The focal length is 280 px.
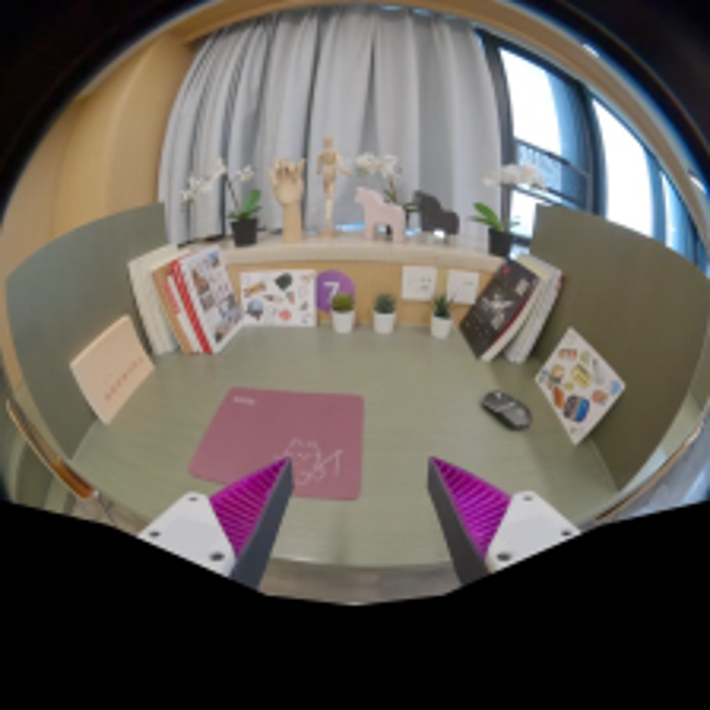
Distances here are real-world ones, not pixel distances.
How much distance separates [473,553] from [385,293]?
68.2 centimetres

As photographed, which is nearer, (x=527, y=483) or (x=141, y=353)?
(x=527, y=483)

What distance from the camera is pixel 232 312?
692 mm

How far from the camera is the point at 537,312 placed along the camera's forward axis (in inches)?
20.99

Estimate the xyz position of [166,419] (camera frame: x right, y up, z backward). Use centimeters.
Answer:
(-35.6, -12.4, -42.1)

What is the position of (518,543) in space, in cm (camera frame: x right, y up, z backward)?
(5.3, -6.2, -6.2)

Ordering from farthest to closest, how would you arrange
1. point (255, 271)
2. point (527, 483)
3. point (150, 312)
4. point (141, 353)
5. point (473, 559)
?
point (255, 271), point (150, 312), point (141, 353), point (527, 483), point (473, 559)

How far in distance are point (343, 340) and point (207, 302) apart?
34.8cm

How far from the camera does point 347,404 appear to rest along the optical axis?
485 millimetres

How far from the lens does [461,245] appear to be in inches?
29.35

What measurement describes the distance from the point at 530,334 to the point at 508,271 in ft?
0.564

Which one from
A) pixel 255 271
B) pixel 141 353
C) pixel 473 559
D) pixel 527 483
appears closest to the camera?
pixel 473 559

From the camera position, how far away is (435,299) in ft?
2.323

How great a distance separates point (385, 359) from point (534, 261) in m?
0.453

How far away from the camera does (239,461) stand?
368 millimetres

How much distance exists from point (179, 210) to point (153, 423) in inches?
35.39

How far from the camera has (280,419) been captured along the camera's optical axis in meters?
0.446

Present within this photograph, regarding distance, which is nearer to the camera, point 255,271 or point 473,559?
point 473,559

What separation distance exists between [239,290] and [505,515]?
0.770 meters

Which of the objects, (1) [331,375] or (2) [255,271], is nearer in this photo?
(1) [331,375]

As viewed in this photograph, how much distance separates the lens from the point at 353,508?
31.7 centimetres

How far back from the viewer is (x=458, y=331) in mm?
733

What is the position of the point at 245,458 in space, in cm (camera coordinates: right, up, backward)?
(-16.5, -15.6, -37.4)
